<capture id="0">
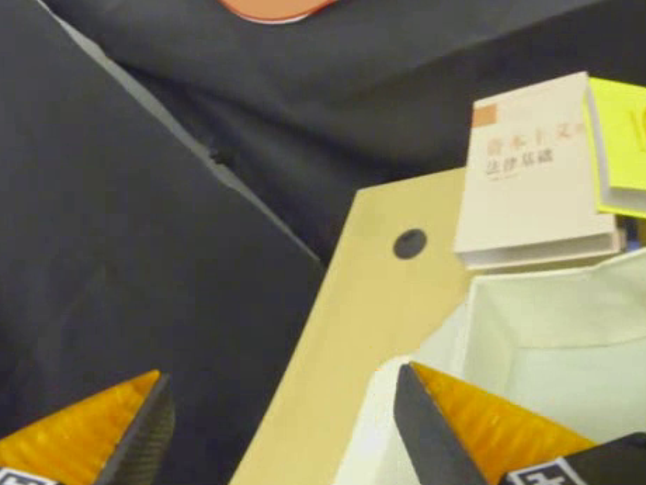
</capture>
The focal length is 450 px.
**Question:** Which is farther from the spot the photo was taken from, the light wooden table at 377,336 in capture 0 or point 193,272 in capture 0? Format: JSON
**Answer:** {"result": "point 193,272 in capture 0"}

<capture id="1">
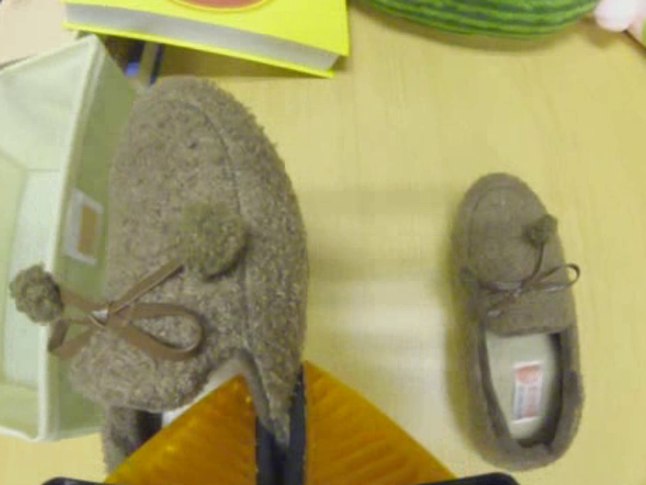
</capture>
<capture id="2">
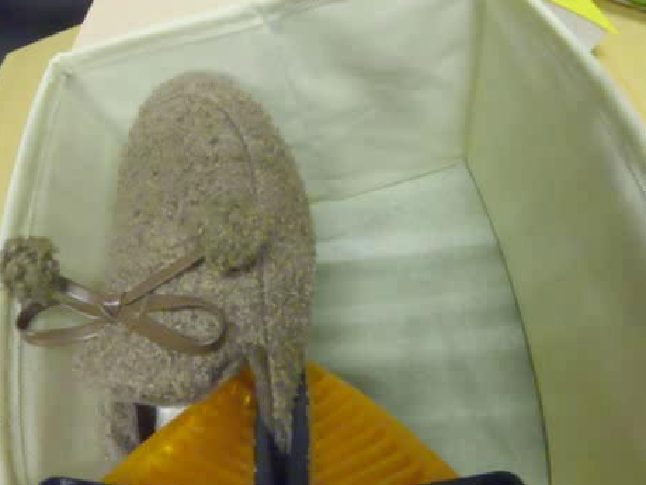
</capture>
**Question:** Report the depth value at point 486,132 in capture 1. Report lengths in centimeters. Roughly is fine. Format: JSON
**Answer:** {"result_cm": 37}

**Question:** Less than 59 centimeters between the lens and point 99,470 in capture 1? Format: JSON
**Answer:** {"result": true}

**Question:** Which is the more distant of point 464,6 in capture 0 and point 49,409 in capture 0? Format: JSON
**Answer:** {"result": "point 49,409 in capture 0"}

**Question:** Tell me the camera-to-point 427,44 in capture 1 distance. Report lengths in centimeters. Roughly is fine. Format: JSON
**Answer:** {"result_cm": 41}

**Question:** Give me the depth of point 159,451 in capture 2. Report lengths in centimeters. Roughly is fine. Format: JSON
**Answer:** {"result_cm": 9}

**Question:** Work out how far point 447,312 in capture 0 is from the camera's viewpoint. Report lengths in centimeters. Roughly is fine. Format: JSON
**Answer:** {"result_cm": 56}

